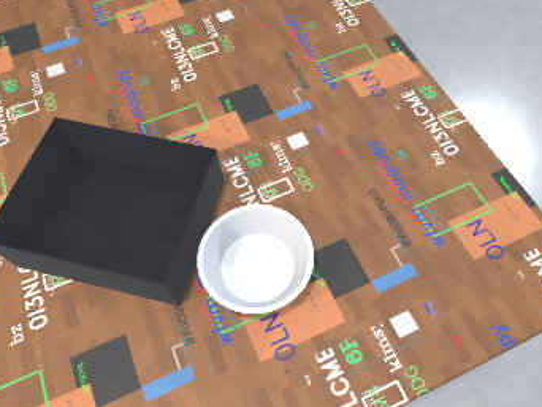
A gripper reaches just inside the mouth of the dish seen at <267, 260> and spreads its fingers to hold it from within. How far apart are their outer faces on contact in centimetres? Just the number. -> 10
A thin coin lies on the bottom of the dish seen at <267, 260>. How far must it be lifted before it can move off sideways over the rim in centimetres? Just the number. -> 3
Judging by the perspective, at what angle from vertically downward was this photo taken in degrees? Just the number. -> 29
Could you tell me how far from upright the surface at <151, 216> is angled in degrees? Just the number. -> 90
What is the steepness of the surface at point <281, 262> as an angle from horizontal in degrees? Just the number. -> 0
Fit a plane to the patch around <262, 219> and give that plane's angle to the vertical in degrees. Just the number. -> 26
